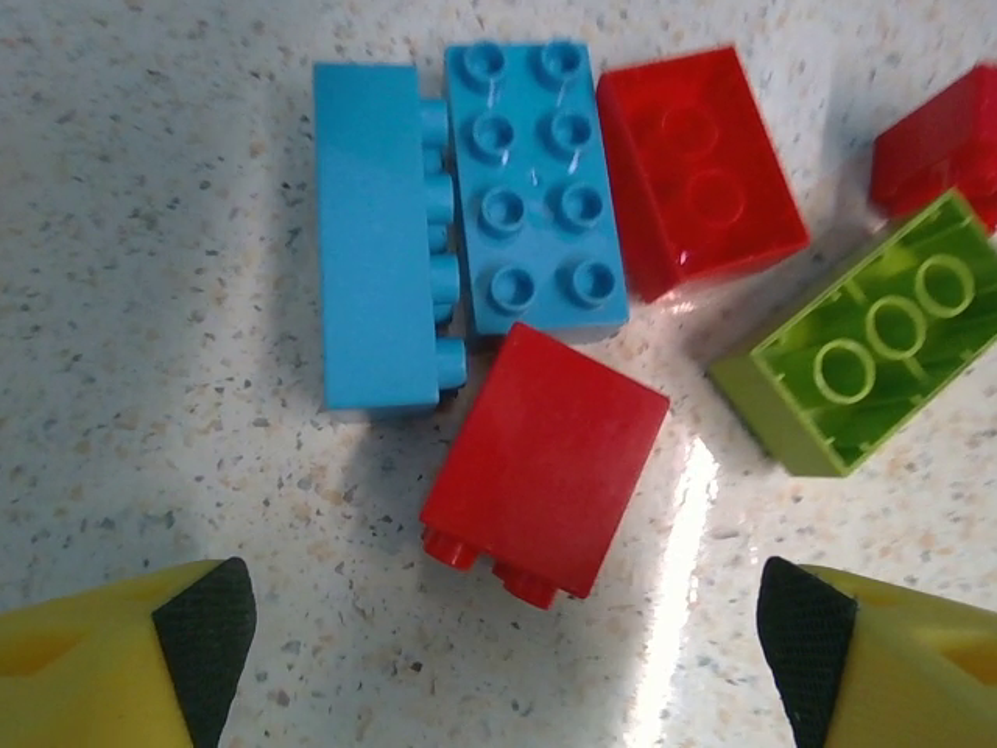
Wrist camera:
Seen from the camera, does reaching the blue lego at (385, 187) from its right put the hand between the lime green lego at (832, 377) and the blue lego at (385, 187)?
=> yes
If the lime green lego at (832, 377) is going to bump into the red lego at (531, 491) by moving sideways, it has to move which way in the picture, right or left?
=> left
If the image is covered over from the bottom upward, is the blue lego at (385, 187) hidden before the red lego at (531, 491)?
=> no
